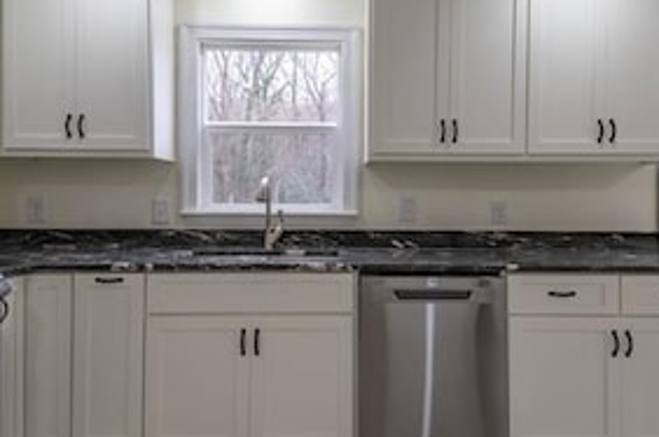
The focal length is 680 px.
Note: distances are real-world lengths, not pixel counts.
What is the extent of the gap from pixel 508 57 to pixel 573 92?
36cm

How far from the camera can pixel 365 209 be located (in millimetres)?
3650

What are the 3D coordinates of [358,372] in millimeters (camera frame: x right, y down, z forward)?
(127, 660, 2945)

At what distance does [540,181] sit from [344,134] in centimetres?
108

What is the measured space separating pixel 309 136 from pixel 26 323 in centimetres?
167

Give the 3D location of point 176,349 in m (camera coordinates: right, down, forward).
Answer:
(-0.65, 0.56, 2.93)

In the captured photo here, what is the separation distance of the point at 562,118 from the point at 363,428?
1.73m

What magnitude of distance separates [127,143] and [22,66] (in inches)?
23.6

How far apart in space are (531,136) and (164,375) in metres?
2.02

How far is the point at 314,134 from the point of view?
3.69 m

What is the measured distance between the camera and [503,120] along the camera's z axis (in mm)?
3274

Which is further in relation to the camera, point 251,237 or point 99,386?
point 251,237

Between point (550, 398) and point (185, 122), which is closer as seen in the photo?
point (550, 398)

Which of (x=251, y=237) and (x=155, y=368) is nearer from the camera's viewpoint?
(x=155, y=368)

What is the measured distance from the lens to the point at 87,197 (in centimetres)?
361

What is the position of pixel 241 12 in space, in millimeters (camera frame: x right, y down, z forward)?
(-471, -1110, 3646)

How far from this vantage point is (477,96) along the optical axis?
3.27m

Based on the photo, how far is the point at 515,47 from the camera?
10.7 feet

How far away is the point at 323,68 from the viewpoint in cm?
369

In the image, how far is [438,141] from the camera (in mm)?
3278

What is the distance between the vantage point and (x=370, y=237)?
364cm
